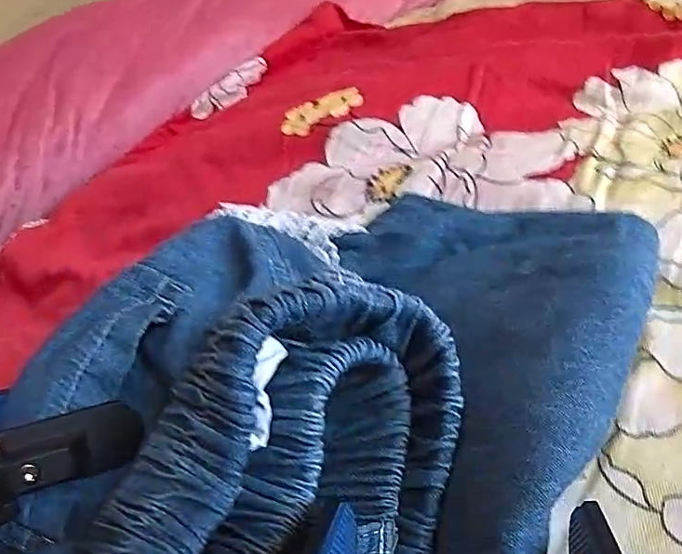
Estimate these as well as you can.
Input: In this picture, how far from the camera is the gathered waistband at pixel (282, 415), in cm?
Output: 11.7
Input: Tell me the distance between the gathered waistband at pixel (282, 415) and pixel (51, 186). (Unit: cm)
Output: 50.4
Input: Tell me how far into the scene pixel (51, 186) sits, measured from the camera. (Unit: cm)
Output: 51.7
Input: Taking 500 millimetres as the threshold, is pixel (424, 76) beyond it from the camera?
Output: No.
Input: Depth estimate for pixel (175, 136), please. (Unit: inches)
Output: 21.3
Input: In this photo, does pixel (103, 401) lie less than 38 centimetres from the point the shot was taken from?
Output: Yes.
